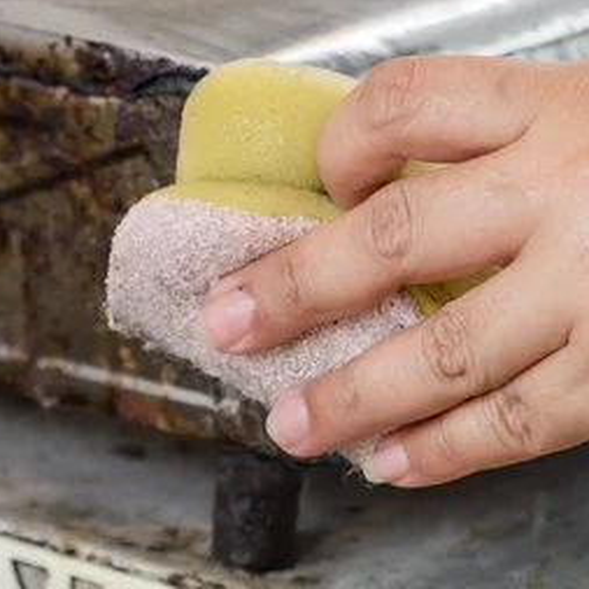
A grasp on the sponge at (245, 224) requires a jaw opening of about 7.3 centimetres.
